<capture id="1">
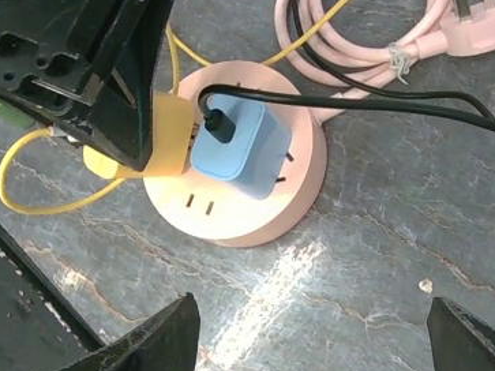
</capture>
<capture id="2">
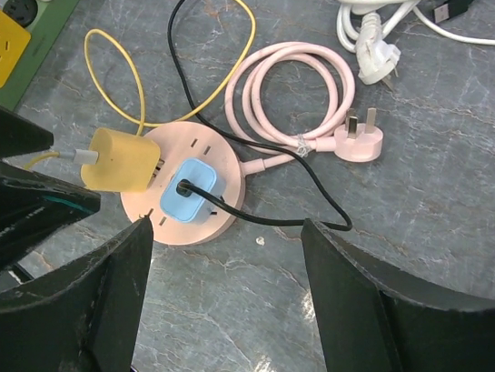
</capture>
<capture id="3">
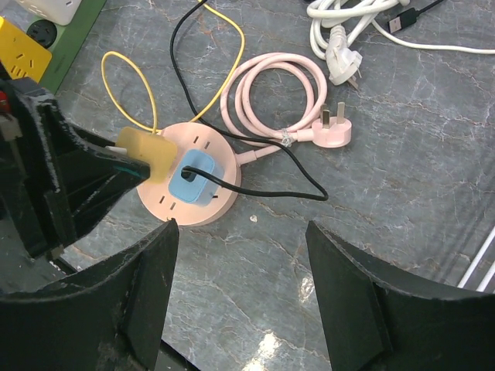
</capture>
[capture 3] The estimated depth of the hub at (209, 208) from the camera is 0.28 m.
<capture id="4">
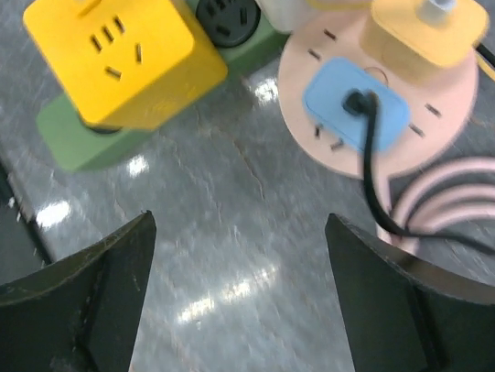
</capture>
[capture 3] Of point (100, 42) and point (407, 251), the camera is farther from point (100, 42).
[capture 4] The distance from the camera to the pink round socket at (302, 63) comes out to 0.19 m.
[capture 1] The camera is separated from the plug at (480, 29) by 0.26 m.
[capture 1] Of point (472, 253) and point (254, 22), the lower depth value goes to point (472, 253).
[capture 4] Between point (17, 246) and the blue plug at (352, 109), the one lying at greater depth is point (17, 246).
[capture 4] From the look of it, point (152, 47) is 0.14 m from the camera.
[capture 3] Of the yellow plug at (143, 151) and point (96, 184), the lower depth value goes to point (96, 184).
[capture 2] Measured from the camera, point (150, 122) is 0.32 m away.
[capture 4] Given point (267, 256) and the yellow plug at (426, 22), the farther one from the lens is point (267, 256).
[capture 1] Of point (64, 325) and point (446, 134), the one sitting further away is point (64, 325).
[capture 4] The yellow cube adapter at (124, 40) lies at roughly 0.14 m from the camera.
